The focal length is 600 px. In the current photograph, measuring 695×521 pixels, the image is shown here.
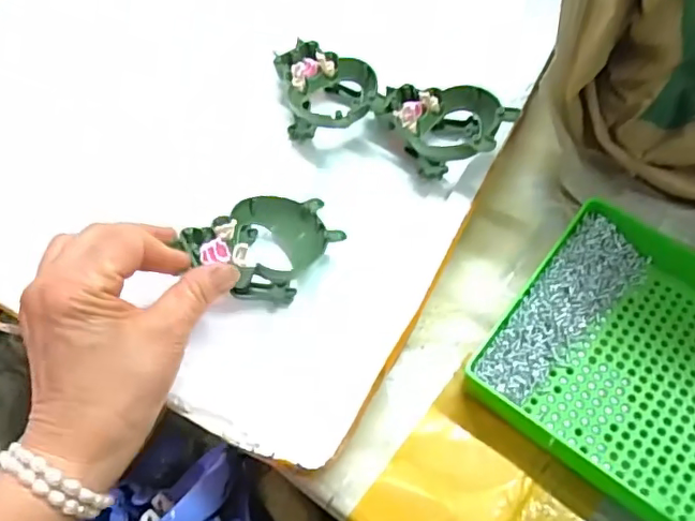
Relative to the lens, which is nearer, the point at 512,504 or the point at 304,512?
the point at 512,504

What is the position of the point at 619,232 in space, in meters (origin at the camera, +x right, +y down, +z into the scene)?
(0.170, -0.018, 0.380)

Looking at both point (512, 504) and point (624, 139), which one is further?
point (624, 139)

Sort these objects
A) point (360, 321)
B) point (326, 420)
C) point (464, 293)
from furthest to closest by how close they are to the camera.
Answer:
point (464, 293) → point (360, 321) → point (326, 420)

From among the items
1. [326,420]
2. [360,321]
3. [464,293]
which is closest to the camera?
[326,420]

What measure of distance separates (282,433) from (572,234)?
21.1 cm

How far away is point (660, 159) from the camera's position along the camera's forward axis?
1.308ft

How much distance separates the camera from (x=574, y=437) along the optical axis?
1.101 ft

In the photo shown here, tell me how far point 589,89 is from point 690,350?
0.17m

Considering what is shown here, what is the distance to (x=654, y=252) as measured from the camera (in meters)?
0.38

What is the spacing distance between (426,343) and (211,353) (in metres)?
0.13

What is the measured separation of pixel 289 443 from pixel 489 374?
117mm

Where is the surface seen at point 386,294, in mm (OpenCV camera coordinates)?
(23, 20, 358)

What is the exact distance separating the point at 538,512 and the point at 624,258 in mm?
162

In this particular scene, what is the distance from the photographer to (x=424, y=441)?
344 millimetres

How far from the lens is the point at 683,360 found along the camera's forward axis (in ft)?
1.15

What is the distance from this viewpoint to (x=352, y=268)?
0.38 meters

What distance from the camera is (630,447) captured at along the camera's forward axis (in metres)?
0.33

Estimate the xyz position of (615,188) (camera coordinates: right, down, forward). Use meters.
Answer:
(0.184, -0.050, 0.417)

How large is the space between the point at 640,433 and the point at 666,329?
0.07m

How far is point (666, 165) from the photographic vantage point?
0.40 meters

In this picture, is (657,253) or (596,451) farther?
(657,253)

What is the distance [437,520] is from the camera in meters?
0.33
